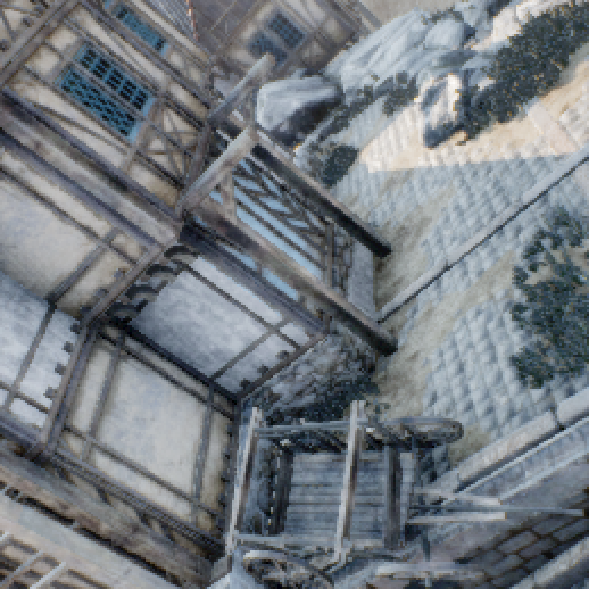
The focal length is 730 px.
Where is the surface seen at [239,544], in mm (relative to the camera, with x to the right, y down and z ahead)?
(-720, 3136, 9132)

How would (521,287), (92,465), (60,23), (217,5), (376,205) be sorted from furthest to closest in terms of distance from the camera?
(217,5), (376,205), (60,23), (521,287), (92,465)

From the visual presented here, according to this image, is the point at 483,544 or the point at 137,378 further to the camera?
the point at 137,378

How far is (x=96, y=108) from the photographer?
1014cm

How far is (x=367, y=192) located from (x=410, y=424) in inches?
324

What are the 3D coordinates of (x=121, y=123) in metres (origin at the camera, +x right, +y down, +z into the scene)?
(-2.54, -2.48, 10.36)

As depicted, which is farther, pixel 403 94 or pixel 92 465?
pixel 403 94

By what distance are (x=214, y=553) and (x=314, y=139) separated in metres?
13.2

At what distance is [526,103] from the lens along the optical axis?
12940 mm

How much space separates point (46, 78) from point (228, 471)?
20.8ft

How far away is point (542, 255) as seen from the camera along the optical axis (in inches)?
404

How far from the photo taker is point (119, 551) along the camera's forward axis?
10.1m

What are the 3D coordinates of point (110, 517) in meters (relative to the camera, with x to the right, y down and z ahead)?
(-2.41, 2.88, 9.25)

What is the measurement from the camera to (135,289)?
1076 centimetres

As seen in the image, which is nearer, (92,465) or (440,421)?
(440,421)

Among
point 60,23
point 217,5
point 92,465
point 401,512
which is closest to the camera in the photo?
point 401,512

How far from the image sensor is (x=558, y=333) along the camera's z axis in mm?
9128

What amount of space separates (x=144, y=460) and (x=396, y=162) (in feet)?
28.7

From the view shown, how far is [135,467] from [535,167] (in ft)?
24.7

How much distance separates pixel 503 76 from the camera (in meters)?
13.4

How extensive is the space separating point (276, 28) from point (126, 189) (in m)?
16.3

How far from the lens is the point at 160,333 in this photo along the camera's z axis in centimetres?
1167

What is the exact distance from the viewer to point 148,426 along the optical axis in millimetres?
10521
